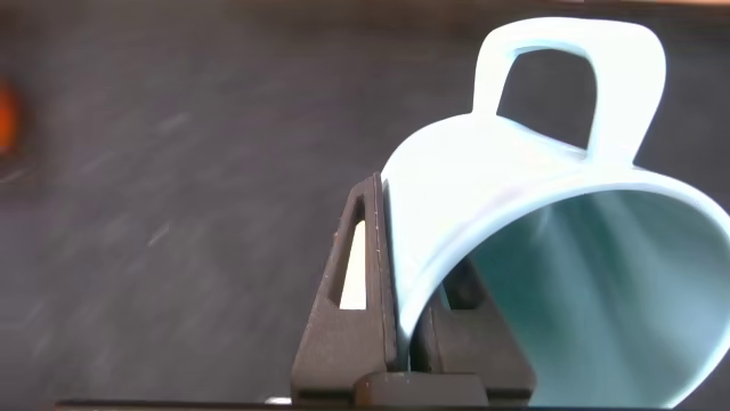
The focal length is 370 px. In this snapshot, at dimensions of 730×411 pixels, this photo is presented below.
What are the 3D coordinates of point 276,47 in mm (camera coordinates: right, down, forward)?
(-49, -93, 212)

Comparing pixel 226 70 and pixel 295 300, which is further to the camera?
pixel 295 300

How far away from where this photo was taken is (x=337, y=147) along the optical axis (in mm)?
225

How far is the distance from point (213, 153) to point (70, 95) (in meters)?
0.09

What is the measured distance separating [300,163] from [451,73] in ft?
0.34

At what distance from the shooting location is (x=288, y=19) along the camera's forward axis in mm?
208

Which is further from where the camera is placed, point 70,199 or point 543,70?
point 70,199

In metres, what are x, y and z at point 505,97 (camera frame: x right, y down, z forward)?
(0.083, -0.065, 0.215)

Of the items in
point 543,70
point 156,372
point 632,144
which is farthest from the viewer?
point 156,372

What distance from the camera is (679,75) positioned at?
0.21 meters

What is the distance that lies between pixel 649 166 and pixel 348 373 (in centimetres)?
24.2

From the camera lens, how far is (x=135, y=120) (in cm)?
22.4

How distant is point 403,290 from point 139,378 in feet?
0.92

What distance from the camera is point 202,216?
9.39 inches

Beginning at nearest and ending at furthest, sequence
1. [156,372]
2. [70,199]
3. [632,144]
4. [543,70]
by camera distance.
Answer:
[632,144]
[543,70]
[70,199]
[156,372]

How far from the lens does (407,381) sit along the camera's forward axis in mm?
61

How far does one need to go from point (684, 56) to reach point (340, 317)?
0.25m

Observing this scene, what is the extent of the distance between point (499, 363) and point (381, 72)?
182 mm

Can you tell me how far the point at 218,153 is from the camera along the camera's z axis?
228mm

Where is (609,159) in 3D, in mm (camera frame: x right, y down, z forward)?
(46, -9, 69)

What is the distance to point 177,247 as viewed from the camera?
0.801ft

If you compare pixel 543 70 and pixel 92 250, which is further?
pixel 92 250

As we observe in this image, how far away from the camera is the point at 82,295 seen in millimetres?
255
